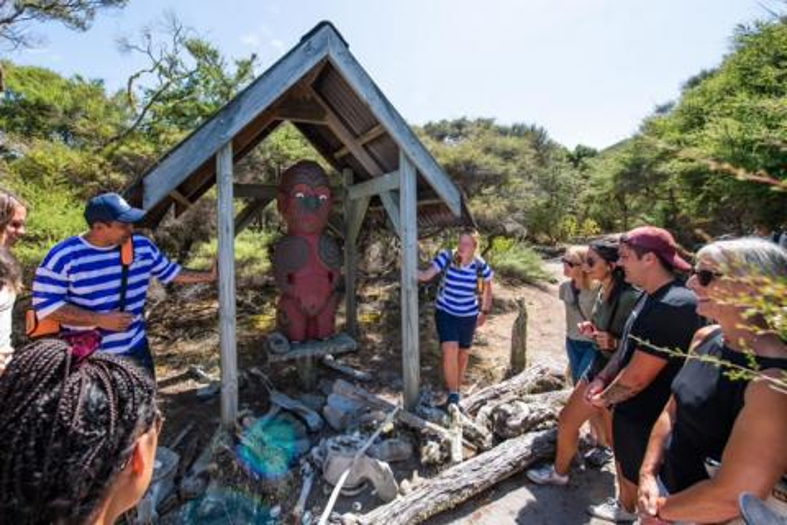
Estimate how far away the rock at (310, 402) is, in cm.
463.3
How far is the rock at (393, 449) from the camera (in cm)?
373.8
